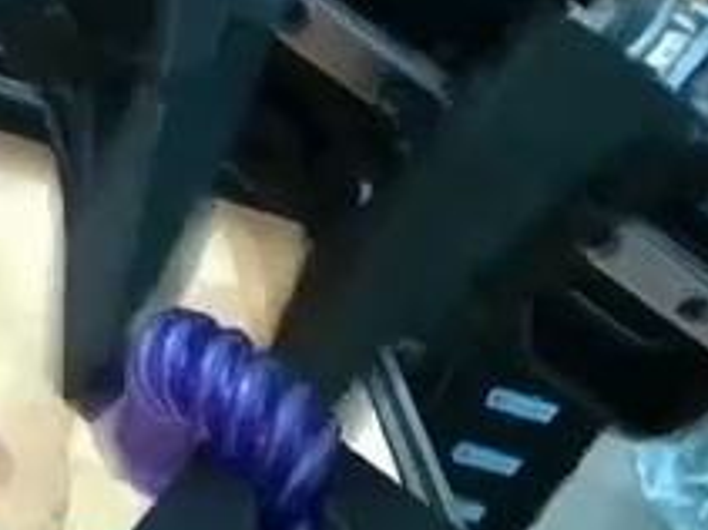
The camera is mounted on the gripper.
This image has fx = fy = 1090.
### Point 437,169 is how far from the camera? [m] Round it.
Depth: 0.14 m.

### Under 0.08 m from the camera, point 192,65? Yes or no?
no

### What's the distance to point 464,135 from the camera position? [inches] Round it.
6 in from the camera.

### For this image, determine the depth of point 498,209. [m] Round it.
I'd estimate 0.15 m.

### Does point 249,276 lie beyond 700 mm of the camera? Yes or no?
no

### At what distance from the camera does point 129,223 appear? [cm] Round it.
Roughly 12 cm from the viewpoint.

